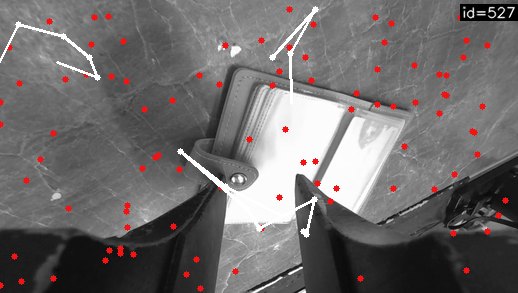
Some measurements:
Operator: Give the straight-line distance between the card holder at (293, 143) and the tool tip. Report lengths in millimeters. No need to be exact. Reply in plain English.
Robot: Distance from the fingertips to the card holder at (293, 143): 32 mm.
